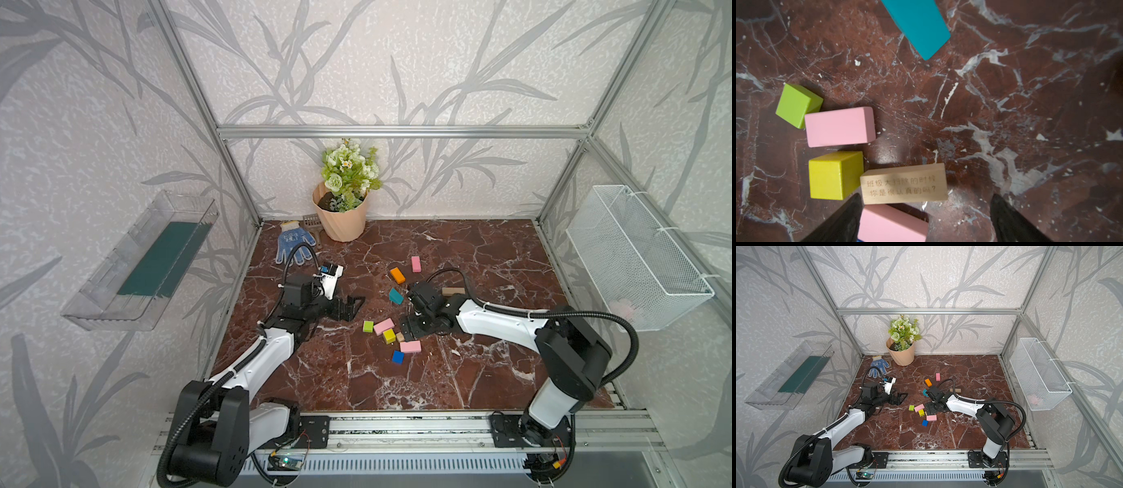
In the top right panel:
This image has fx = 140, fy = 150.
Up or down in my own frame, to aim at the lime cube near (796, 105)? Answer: Up
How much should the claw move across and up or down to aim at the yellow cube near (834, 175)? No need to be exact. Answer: Left: 7 cm and up: 0 cm
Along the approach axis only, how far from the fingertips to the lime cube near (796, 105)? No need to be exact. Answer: 6 cm
